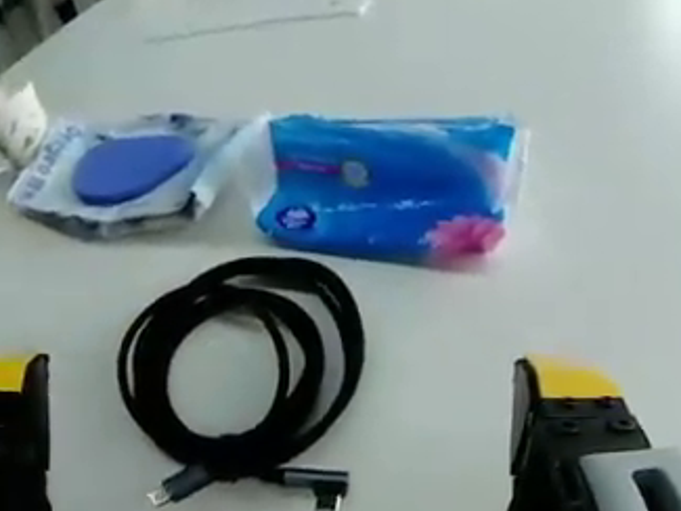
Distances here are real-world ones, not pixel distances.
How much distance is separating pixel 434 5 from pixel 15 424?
1.574 feet

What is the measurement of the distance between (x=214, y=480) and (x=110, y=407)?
74mm

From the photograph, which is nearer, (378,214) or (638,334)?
(638,334)

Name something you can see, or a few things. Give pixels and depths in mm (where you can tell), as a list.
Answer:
- white desk [673, 120]
- tissue pack [390, 185]: 230 mm
- cable [239, 369]

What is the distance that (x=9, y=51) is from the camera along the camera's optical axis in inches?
136.57

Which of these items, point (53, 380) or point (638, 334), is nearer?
point (638, 334)

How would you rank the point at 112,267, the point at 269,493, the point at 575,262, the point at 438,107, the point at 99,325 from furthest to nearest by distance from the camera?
the point at 438,107 > the point at 112,267 > the point at 99,325 > the point at 575,262 > the point at 269,493

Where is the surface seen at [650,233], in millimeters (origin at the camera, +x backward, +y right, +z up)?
(-192, 164, 2)

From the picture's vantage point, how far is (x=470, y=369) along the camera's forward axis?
0.579 feet

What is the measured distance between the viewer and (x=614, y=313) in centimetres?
17.4

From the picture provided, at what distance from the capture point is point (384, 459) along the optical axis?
15.9cm

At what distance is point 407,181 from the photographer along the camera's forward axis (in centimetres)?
22.7

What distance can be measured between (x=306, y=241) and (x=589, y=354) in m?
0.150

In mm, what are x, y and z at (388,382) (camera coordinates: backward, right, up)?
(-180, 21, -53)

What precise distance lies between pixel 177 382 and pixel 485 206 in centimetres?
16.8

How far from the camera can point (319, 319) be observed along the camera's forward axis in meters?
0.205

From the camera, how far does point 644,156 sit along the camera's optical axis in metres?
0.223

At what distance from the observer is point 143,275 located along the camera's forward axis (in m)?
0.240
